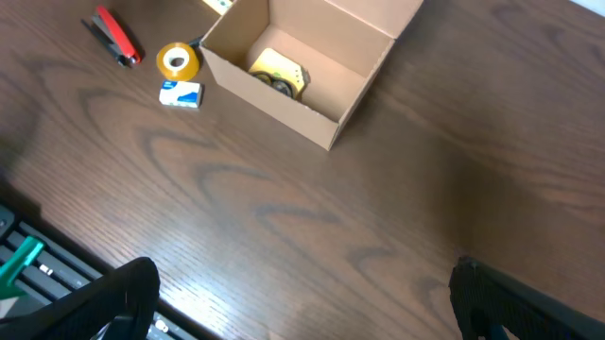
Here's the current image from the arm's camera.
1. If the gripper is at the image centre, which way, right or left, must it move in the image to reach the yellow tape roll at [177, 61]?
Left
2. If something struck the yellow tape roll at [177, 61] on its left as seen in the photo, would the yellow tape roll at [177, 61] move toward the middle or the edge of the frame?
The middle
